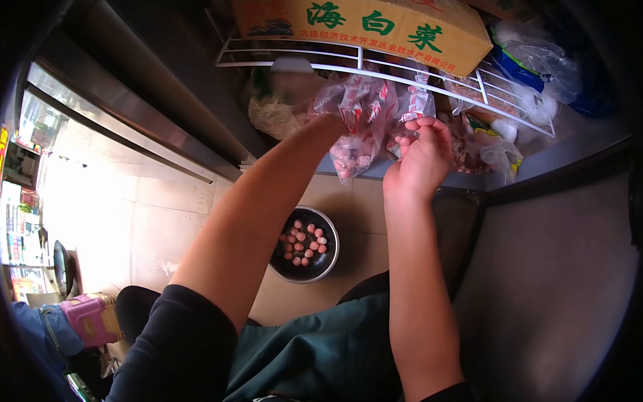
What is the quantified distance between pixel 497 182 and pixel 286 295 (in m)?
0.710

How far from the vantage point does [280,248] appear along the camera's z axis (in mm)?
682

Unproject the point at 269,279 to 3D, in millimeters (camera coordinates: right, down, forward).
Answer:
(-168, 256, 651)

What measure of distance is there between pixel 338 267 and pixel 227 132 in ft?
1.780

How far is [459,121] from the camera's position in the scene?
43.9 cm

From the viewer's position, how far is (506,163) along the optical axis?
1.058 feet

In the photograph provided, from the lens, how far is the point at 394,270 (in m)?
0.244

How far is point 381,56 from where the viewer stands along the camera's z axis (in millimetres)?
425

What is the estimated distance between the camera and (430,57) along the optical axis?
22.5cm

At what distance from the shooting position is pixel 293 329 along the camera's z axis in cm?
37.6

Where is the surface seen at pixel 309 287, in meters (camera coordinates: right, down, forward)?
(-0.039, 0.286, 0.666)

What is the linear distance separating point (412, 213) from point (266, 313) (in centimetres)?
64.0

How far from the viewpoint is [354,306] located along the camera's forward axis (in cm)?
32.2

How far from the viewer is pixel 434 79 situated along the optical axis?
0.473 meters

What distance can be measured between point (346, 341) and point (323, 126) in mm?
349

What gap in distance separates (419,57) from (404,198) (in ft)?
0.681

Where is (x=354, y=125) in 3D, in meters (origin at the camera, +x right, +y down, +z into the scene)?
(0.062, -0.140, 0.379)
